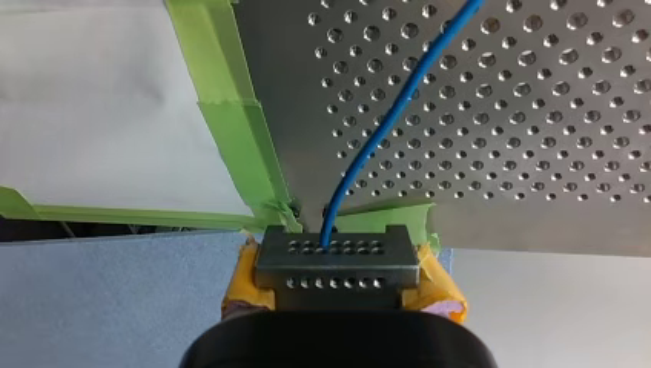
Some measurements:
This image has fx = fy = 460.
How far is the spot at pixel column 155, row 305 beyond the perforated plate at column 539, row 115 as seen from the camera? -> From the camera, the spot at pixel column 155, row 305 is more distant than the perforated plate at column 539, row 115 by 0.230 meters.
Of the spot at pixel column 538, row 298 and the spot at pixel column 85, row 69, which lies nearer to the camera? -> Looking at the spot at pixel column 538, row 298 and the spot at pixel column 85, row 69, what sits nearer the lens is the spot at pixel column 85, row 69.
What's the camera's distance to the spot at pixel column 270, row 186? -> In this image, the depth of the spot at pixel column 270, row 186 is roughly 0.371 meters.
